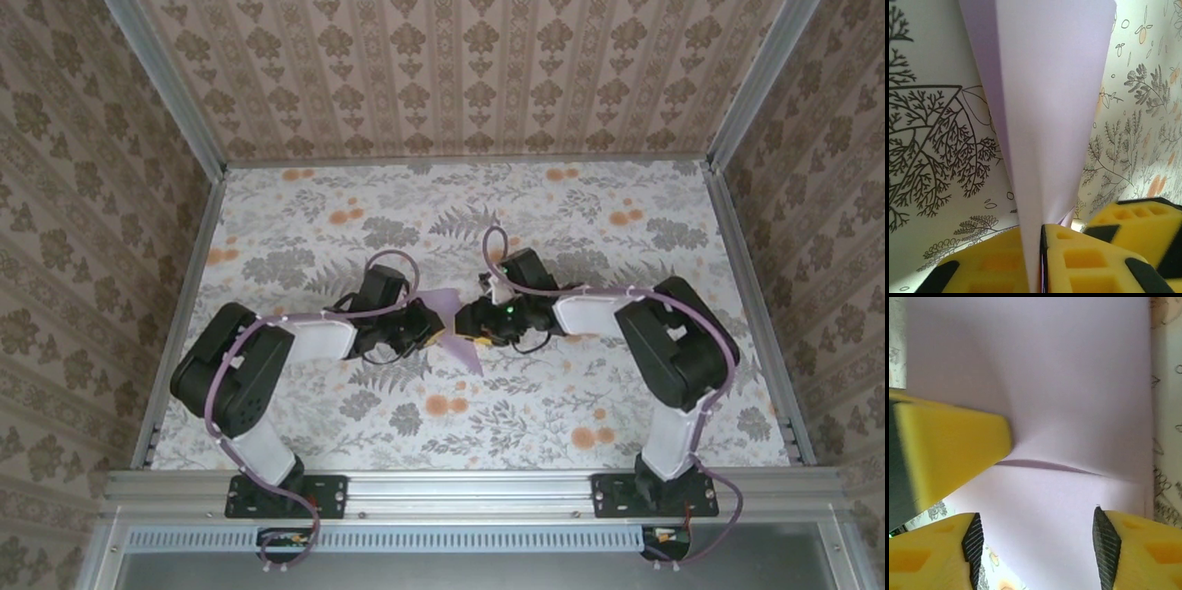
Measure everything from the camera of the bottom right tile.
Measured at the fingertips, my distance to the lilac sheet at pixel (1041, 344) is 7 cm.
